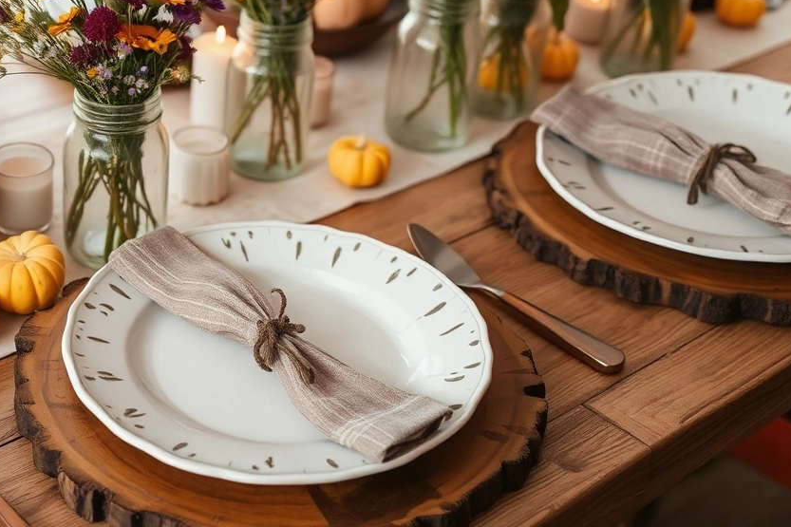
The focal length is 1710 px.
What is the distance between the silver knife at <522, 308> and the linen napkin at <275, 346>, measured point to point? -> 9.0 inches.
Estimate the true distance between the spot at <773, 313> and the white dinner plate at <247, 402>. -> 16.6 inches.
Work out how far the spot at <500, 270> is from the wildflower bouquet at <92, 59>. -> 14.9 inches.
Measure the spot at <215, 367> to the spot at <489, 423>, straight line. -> 7.4 inches.
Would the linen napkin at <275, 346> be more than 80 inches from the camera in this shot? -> No.
